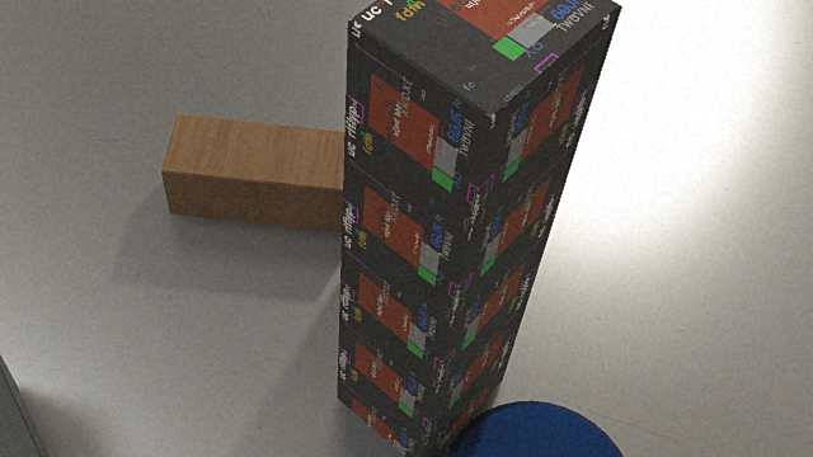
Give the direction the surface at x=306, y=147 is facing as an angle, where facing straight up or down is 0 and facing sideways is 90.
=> 0 deg
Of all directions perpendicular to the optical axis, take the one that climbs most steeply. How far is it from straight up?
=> 55 deg
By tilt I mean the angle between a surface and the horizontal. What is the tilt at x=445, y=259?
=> 90 deg
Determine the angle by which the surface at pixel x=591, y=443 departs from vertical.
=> 90 deg
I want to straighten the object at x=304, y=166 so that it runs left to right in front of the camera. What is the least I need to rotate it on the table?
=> 5 deg
